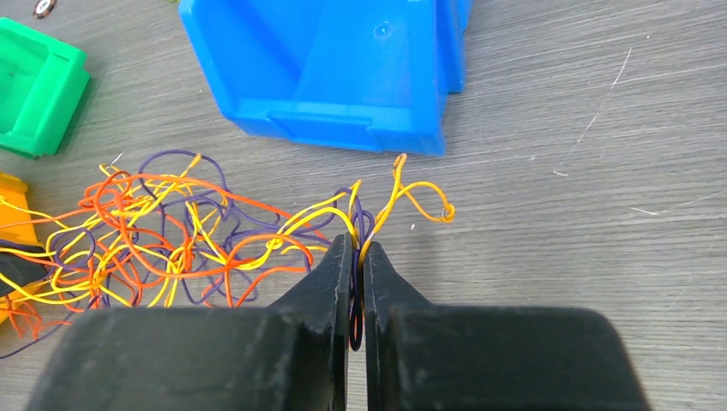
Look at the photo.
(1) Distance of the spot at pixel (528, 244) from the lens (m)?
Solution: ~0.220 m
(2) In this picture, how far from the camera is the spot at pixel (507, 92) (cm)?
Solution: ~25.3 cm
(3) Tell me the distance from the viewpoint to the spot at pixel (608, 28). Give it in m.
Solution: ~0.243 m
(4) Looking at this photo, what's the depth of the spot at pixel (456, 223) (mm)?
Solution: ~238 mm
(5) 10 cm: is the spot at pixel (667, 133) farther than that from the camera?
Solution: yes
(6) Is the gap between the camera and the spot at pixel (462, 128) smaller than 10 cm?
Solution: no
